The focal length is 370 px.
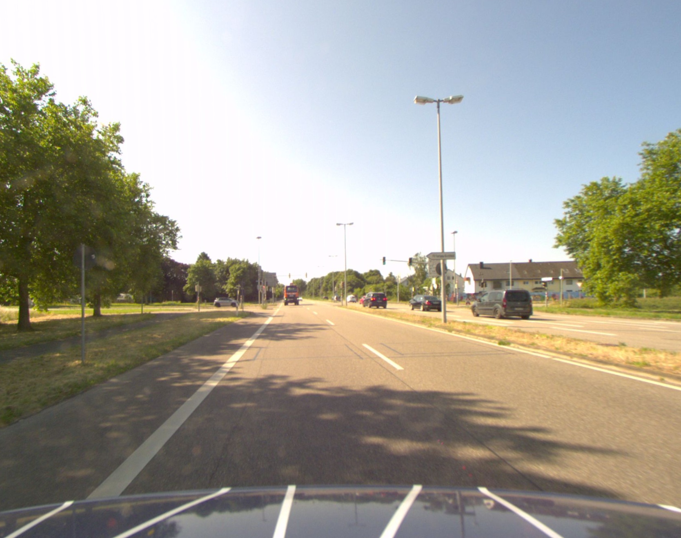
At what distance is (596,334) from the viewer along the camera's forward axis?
15.5 metres

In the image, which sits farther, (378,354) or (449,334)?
(449,334)

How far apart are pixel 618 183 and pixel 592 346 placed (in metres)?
36.4

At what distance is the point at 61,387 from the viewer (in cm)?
626

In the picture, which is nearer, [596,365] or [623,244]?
[596,365]

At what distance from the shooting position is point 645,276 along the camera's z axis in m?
43.8

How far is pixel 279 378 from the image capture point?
722 centimetres

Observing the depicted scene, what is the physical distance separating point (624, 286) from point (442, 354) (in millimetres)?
34277

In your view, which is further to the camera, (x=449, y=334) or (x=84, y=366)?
(x=449, y=334)

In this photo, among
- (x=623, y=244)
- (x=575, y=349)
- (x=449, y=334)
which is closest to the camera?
(x=575, y=349)

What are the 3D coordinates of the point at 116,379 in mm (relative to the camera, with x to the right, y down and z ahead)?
(-4869, 2357, 7216)

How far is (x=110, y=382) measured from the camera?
23.2ft

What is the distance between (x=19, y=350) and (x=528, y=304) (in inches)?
948

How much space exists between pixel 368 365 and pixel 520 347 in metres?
4.52

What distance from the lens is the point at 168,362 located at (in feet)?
30.6

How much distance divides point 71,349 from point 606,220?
137ft

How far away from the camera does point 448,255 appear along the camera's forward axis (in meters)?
17.5

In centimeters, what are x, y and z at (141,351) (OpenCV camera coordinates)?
(-628, 256, 1063)

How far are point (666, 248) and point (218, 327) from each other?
39541 millimetres

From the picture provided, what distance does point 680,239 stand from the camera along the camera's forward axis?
3564cm

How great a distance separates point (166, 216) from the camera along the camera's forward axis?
36226mm

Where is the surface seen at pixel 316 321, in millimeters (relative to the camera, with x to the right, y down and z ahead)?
(-1724, 3286, 22613)

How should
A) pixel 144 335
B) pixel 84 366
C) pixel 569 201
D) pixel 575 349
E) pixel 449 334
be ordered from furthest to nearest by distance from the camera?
pixel 569 201
pixel 144 335
pixel 449 334
pixel 575 349
pixel 84 366
